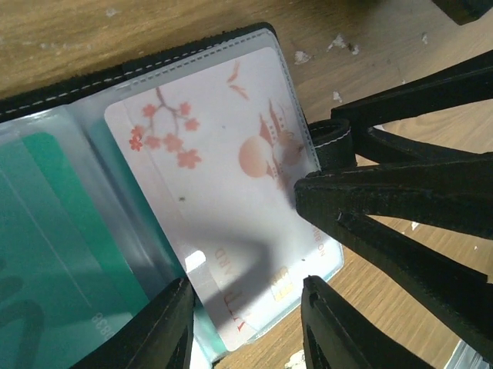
In which horizontal direction in the image should the gripper be moved to increase its clearance from the card holder located at (187,146)?
Answer: right
With a reach of 2 cm from the fingertips, would the gripper be unable to touch the pale pinkish-white credit card without moving the arm? True or false?
Answer: true
